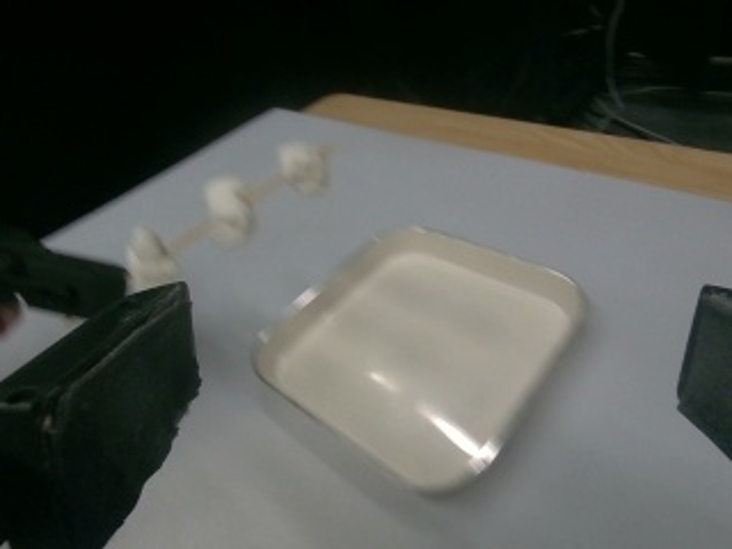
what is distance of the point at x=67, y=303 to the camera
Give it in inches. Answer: About 8.5 inches.
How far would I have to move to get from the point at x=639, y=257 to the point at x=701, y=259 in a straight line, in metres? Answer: About 0.033 metres.
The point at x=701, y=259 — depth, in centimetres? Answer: About 28.7 centimetres.
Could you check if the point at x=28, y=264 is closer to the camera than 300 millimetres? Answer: Yep.
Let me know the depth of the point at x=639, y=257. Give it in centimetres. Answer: About 30.0 centimetres.
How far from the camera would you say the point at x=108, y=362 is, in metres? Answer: About 0.065 metres.
